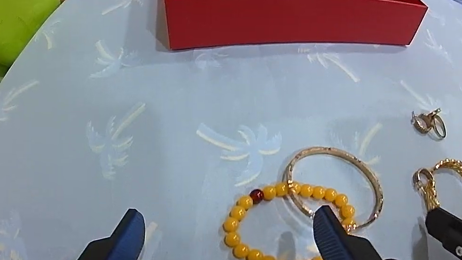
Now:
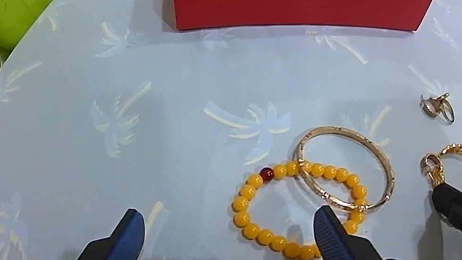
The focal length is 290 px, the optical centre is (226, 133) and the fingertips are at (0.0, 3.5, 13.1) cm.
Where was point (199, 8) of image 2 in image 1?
[193, 28]
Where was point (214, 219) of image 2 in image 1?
[206, 239]
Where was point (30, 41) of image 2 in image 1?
[27, 58]
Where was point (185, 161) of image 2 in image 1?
[178, 182]
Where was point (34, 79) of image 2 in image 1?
[30, 98]
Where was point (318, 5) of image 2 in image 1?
[311, 24]
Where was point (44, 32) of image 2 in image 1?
[40, 49]
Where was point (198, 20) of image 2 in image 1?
[191, 39]
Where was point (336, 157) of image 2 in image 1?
[325, 177]
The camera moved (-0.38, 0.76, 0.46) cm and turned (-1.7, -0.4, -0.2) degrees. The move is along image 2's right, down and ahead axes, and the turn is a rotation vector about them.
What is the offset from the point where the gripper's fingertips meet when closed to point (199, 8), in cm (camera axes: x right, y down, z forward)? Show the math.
In image 1: (193, 28)
Lens distortion: too large to triangulate
Depth ~ 19.8 cm
Right of the camera ~ -1.9 cm
Down from the camera ~ -9.1 cm
Offset = (right, down, depth) - fingertips = (-1.9, -9.1, 19.8) - (0.0, 3.5, 13.1) = (-1.9, -12.6, 6.7) cm
Between the fingers? no
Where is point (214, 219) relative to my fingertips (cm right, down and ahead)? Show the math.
In image 1: (206, 239)
Lens distortion: too large to triangulate
Depth ~ 13.8 cm
Right of the camera = (x - centre x) * depth / focal length = (214 - 226) * 13.8 / 290 = -0.6 cm
Down from the camera = (y - centre y) * depth / focal length = (219 - 133) * 13.8 / 290 = 4.1 cm
Offset = (right, down, depth) - fingertips = (-0.6, 4.1, 13.8) - (0.0, 3.5, 13.1) = (-0.6, 0.6, 0.7) cm
Between the fingers? maybe
